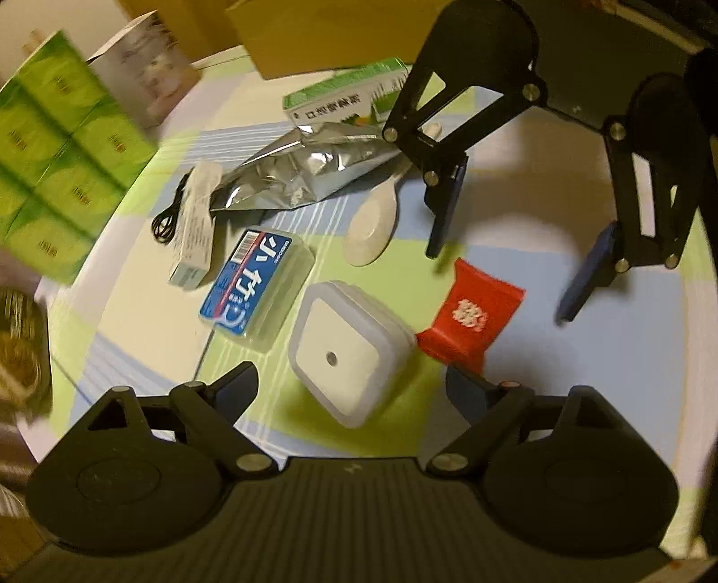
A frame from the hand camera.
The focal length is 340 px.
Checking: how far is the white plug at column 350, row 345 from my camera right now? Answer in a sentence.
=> The white plug at column 350, row 345 lies at roughly 156 millimeters from the camera.
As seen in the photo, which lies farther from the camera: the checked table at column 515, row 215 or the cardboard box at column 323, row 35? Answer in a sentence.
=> Between the checked table at column 515, row 215 and the cardboard box at column 323, row 35, the greater distance from the camera belongs to the cardboard box.
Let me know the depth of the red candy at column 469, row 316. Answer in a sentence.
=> Judging by eye, the red candy at column 469, row 316 is 171 millimeters from the camera.
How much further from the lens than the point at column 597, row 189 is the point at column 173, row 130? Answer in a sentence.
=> Seen from the camera, the point at column 173, row 130 lies further off than the point at column 597, row 189 by about 222 millimeters.
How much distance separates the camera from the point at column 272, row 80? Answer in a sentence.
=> The point at column 272, row 80 lies at roughly 399 millimeters from the camera.
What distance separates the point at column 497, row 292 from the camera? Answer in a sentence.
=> The point at column 497, row 292 is at a depth of 179 millimeters.
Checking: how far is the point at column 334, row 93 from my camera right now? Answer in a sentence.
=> The point at column 334, row 93 lies at roughly 253 millimeters from the camera.
